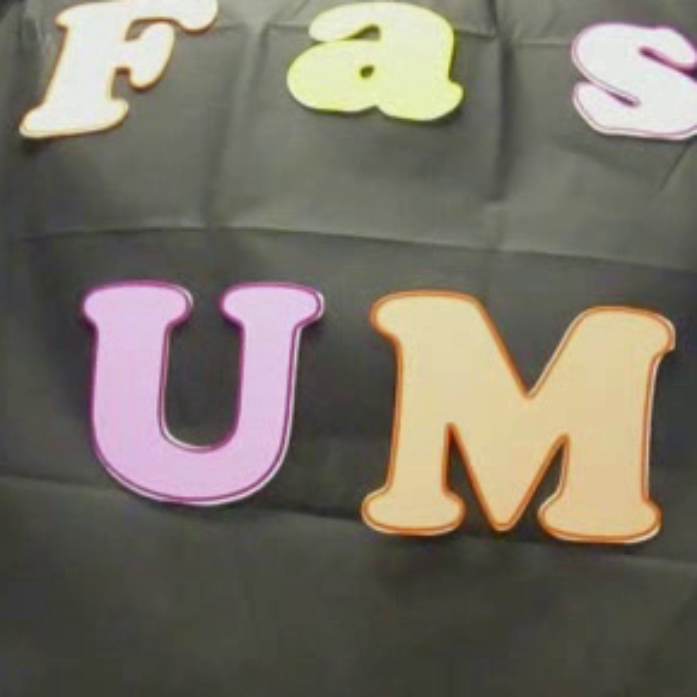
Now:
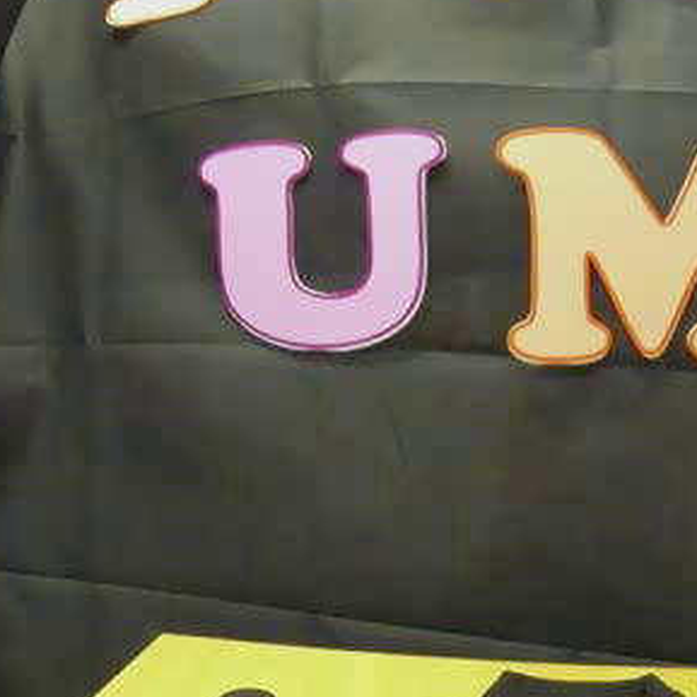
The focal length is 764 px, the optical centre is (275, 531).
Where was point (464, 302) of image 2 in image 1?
[323, 466]
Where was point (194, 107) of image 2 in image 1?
[88, 235]
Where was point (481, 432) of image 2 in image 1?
[329, 595]
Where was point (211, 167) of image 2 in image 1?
[94, 303]
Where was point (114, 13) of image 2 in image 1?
[28, 123]
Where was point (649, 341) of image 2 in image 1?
[501, 514]
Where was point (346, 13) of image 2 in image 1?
[249, 148]
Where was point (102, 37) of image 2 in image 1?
[14, 146]
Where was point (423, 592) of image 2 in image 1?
out of view
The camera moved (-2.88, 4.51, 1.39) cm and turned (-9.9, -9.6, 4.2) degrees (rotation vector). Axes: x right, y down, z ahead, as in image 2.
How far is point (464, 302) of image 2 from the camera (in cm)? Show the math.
Same point in image 1: (323, 466)
Lens distortion: too large to triangulate
Estimated depth ~ 79.3 cm
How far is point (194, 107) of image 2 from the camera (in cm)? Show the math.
Same point in image 1: (88, 235)
Lens distortion: too large to triangulate
Estimated depth ~ 83.5 cm
